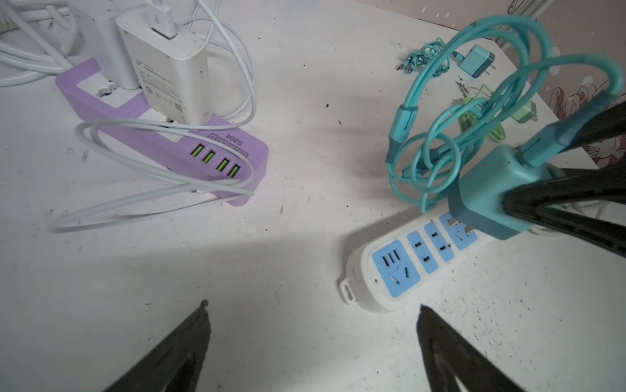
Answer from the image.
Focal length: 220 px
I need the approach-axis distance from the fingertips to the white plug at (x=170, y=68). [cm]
8.8 centimeters.
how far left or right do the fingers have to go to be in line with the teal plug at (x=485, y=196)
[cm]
10.1 centimeters right.
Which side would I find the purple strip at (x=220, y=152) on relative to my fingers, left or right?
Left.
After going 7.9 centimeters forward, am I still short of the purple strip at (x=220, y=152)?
Yes.
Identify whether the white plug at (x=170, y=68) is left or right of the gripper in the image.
Left.
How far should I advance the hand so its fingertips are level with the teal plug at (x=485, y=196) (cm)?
5.0 centimeters.
